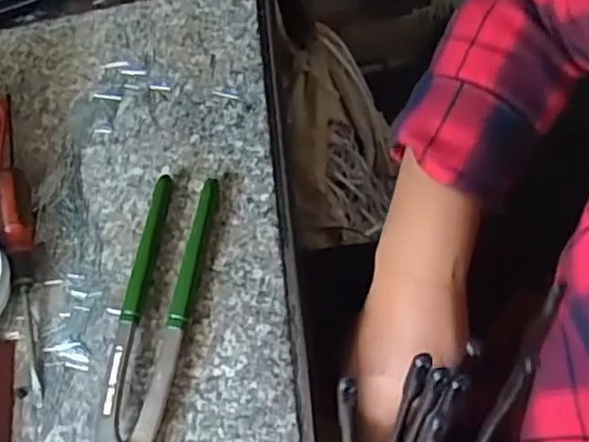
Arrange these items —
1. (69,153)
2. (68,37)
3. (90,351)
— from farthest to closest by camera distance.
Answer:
(68,37)
(69,153)
(90,351)

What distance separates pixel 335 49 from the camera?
93.3 centimetres

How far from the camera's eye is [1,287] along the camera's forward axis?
1.339ft

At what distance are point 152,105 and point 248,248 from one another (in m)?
0.138

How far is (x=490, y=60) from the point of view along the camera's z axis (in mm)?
387

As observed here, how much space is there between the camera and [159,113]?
0.473m

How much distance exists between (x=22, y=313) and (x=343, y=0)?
1.228 metres

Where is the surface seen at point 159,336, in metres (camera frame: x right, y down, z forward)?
(-0.080, 0.067, 0.397)

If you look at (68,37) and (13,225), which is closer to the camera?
(13,225)

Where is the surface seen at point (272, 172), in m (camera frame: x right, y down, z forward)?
(-0.015, -0.031, 0.434)

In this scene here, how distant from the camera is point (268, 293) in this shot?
397 millimetres

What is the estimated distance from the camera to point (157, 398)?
0.373 metres

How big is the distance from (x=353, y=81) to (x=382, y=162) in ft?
0.428

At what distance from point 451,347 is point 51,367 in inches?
8.99

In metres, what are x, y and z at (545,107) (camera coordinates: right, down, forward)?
(0.146, -0.067, 0.405)

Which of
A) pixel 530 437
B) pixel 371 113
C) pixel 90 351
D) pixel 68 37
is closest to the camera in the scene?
pixel 530 437

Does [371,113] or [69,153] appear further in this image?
[371,113]

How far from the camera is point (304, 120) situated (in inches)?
37.37

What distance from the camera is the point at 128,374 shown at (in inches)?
15.30

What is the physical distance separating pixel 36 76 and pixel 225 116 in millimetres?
161

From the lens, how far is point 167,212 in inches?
16.91

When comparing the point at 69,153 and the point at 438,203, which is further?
the point at 69,153

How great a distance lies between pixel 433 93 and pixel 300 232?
58.7 cm
